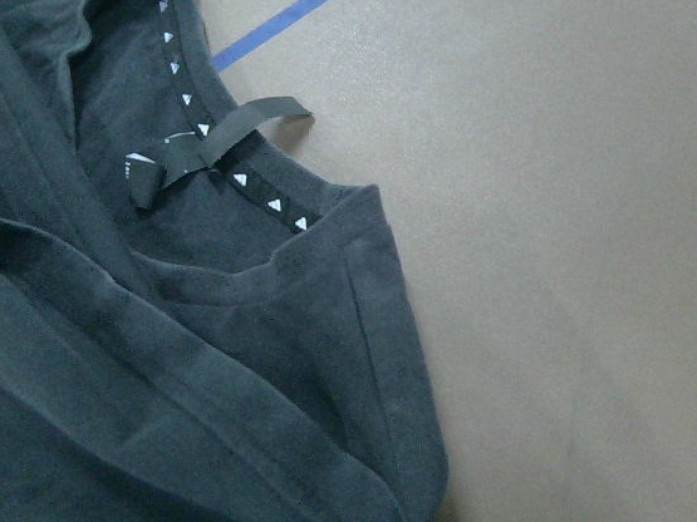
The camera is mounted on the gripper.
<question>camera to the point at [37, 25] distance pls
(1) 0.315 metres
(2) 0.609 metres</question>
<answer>(1) 0.315 metres</answer>
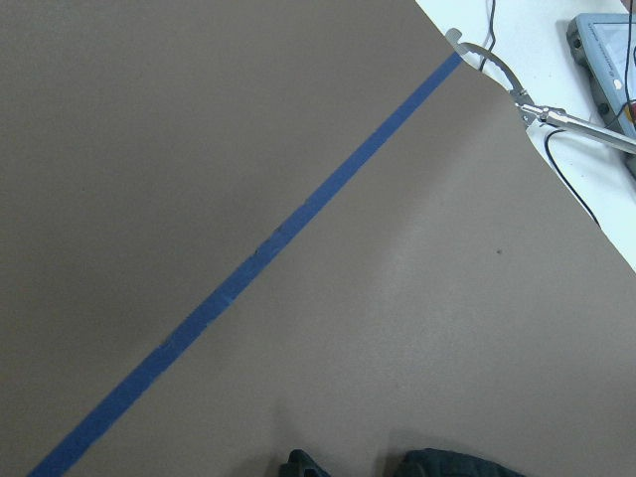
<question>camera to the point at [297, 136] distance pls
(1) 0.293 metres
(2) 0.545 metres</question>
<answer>(1) 0.293 metres</answer>
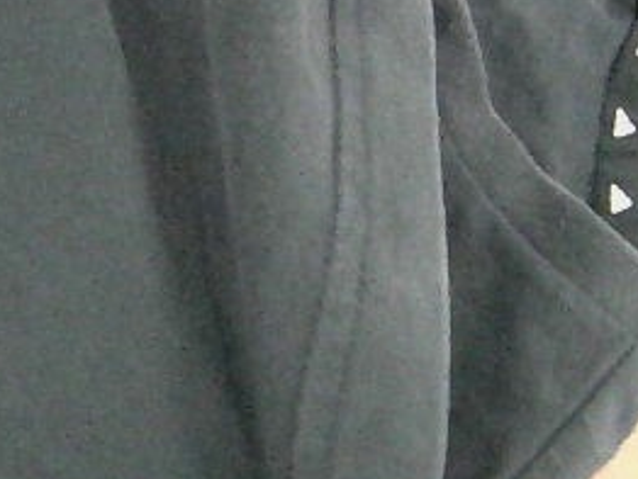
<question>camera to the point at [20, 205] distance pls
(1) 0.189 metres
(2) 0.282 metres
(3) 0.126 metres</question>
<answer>(1) 0.189 metres</answer>
